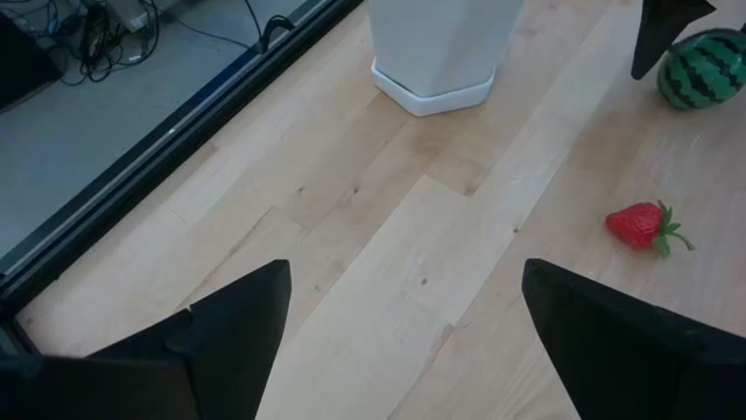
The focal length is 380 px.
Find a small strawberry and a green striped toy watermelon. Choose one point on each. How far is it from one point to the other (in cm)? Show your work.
Small strawberry: pixel (641, 225), depth ≈ 27.3 cm
Green striped toy watermelon: pixel (703, 69), depth ≈ 30.6 cm
Offset across the image ≈ 14.7 cm
Depth offset = 30.6 - 27.3 = 3.3 cm
Distance = √(offset across the image² + depth offset²) = √(14.7² + 3.3²) = 15.1 cm
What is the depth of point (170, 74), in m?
1.85
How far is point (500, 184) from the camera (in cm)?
32.7
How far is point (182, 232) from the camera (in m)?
0.34
